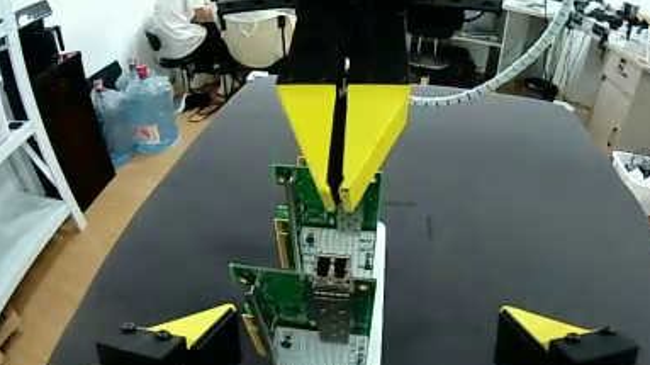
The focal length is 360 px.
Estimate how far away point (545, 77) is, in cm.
248.1
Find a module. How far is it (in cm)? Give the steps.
Location: (306, 316)
Edges: (229, 265), (376, 285)
Size in the image = sqrt((376 - 229)^2 + (285 - 265)^2) = 148 px
Real size: about 6.5 cm
Depth = focal length * real size / size in the image = 360 * 6.5 / 148 = 15.8 cm
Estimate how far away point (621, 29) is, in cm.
160.3
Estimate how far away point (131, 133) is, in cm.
169.9
